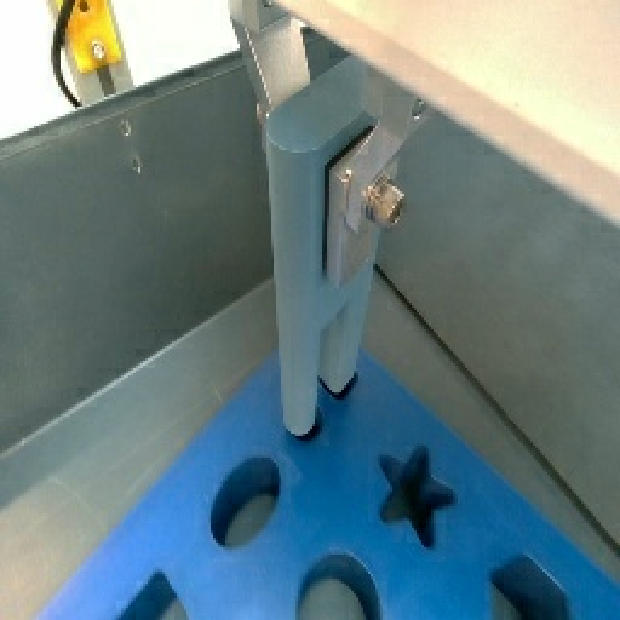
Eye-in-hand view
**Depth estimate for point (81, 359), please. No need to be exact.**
0.29 metres

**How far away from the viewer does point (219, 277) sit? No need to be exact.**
0.33 metres

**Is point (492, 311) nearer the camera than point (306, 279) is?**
no

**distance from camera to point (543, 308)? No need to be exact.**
0.28 metres

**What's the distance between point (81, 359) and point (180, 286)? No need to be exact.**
0.09 metres

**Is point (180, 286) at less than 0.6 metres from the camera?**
yes

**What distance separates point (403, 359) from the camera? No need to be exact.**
0.32 metres

